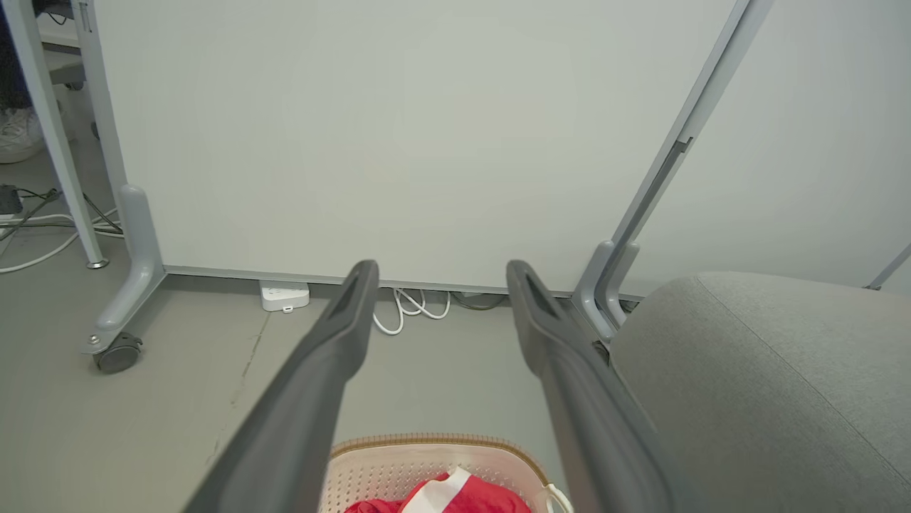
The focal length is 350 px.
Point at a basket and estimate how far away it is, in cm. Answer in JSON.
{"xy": [381, 465], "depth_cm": 42.2}
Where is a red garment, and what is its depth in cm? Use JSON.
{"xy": [457, 492], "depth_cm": 41.9}
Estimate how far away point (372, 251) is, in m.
0.720
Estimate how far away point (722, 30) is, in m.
0.594
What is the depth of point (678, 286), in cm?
57.6
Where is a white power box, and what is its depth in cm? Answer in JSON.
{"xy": [286, 294], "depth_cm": 73.5}
